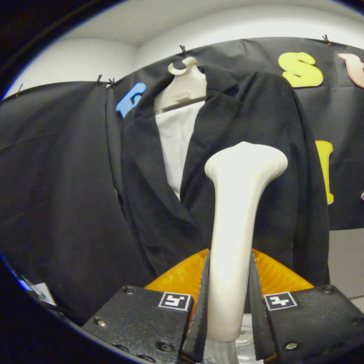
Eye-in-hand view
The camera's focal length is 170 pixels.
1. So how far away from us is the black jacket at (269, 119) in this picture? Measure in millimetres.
It's about 203 mm away.
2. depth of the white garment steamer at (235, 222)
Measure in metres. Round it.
I'd say 0.12 m.
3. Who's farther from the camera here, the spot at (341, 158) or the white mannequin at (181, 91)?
I'd go with the spot at (341, 158).
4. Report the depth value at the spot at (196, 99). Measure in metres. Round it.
Close to 0.26 m.
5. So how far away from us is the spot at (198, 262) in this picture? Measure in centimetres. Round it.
Roughly 12 cm from the viewpoint.
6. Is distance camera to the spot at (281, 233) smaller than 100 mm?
No
